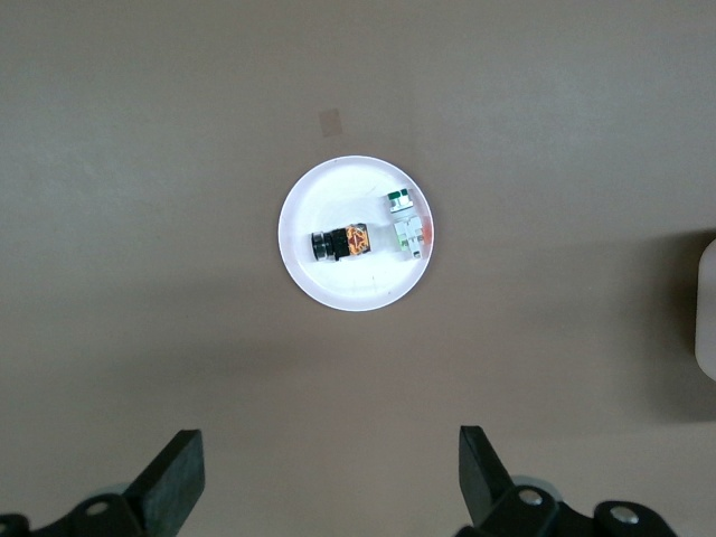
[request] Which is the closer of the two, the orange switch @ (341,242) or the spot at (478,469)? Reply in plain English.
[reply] In the depth comparison of the orange switch @ (341,242) and the spot at (478,469), the closer one is the spot at (478,469).
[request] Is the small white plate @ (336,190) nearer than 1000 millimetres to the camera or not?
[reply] Yes.
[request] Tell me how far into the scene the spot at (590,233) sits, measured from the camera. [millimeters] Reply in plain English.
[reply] From the look of it, the spot at (590,233) is 528 millimetres from the camera.
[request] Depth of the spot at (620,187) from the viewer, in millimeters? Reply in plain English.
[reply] The distance between the lens and the spot at (620,187) is 519 millimetres.
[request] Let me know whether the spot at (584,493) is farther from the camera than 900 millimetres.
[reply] No.
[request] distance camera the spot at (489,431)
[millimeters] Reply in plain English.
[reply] The z-distance from the camera to the spot at (489,431) is 576 millimetres.
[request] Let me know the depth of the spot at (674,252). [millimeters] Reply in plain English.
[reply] In this image, the depth of the spot at (674,252) is roughly 532 millimetres.
